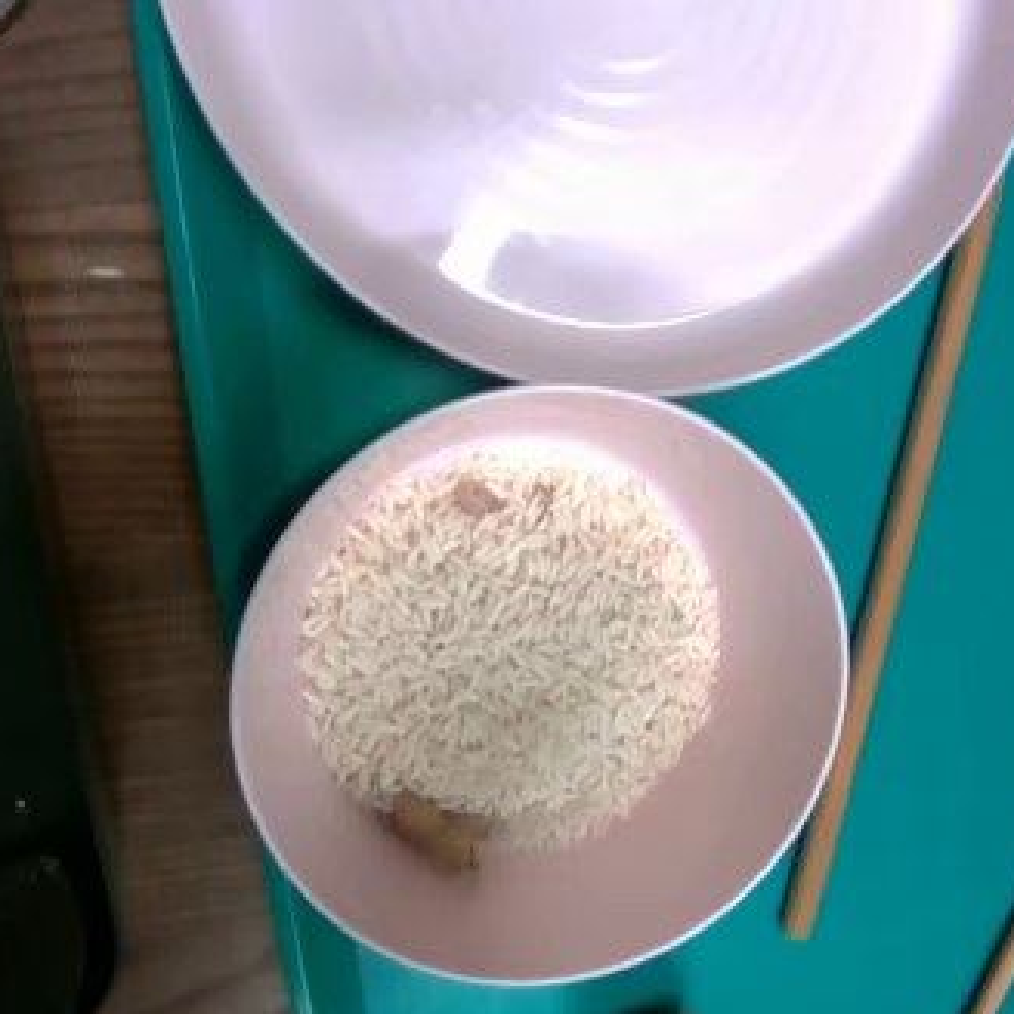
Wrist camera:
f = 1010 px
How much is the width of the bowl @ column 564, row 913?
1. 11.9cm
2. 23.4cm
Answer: 1
